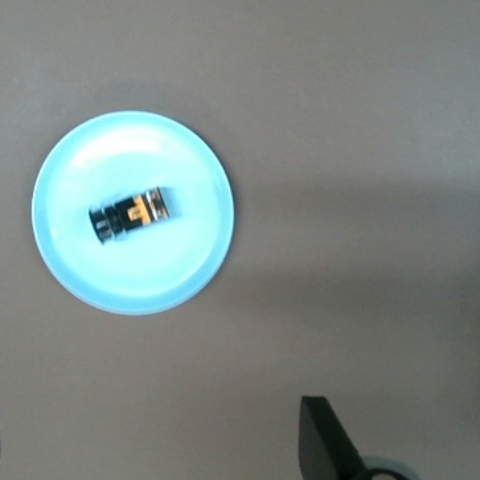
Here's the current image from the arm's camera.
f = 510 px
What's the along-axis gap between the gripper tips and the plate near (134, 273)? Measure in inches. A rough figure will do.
13 in
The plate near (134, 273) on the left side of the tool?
yep
